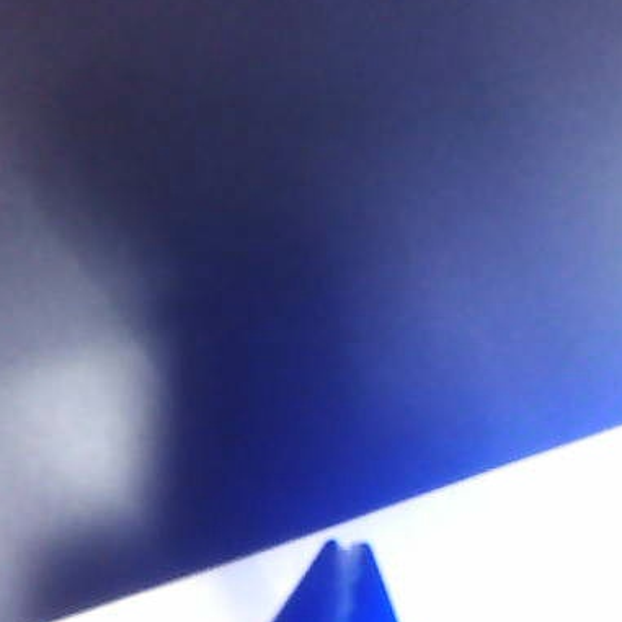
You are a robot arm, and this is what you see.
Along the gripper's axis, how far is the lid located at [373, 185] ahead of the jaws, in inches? 0.8
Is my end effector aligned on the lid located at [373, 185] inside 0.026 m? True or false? False
